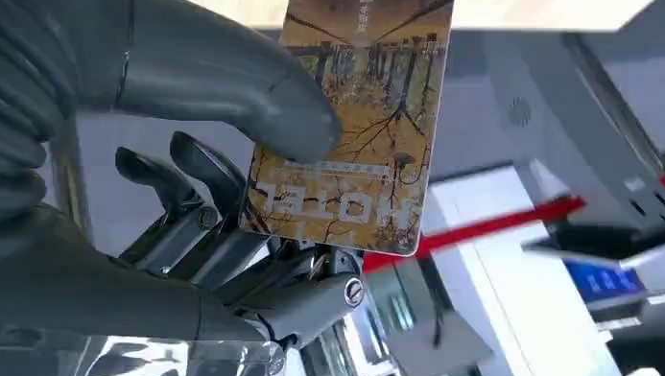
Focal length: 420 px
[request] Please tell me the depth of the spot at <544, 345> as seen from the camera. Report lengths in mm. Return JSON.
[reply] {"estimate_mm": 3212}
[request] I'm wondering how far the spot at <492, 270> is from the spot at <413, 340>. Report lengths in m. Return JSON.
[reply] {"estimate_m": 2.28}
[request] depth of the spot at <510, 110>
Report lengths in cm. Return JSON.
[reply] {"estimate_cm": 136}
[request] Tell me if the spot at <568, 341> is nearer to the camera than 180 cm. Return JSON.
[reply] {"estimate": false}
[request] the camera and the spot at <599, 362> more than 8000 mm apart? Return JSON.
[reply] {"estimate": false}
